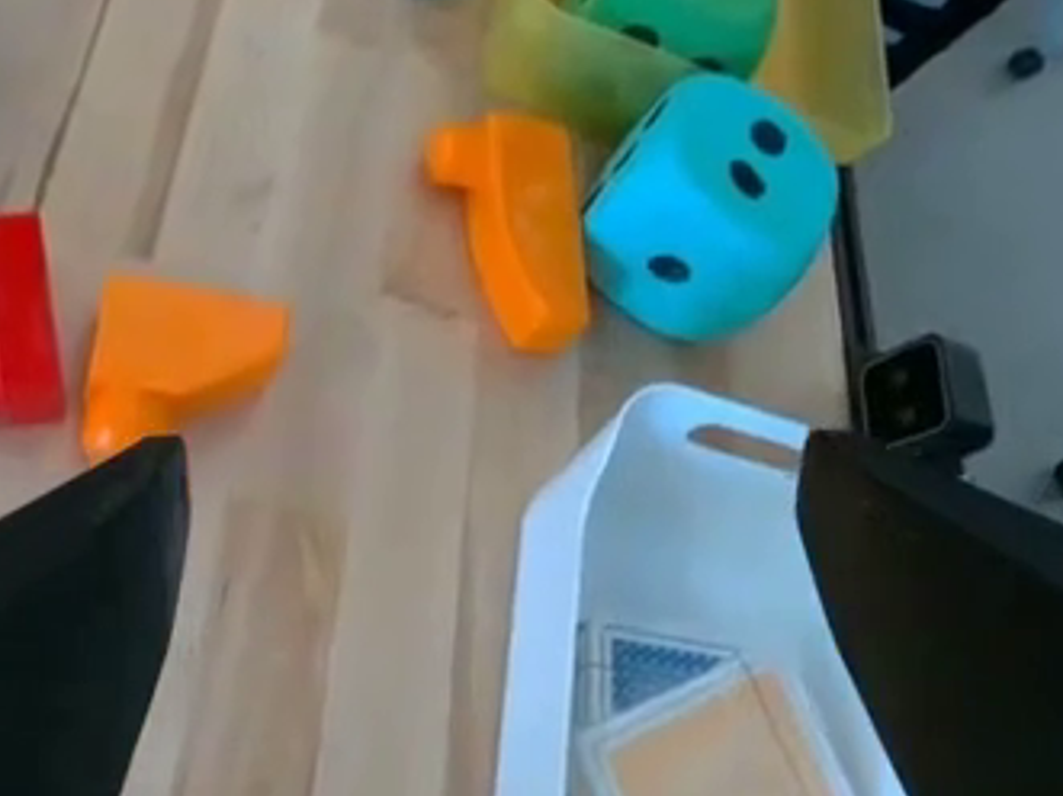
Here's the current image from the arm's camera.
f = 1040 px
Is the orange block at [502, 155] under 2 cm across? no
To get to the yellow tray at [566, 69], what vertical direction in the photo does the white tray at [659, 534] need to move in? up
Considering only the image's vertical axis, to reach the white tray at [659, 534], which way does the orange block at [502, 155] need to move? down
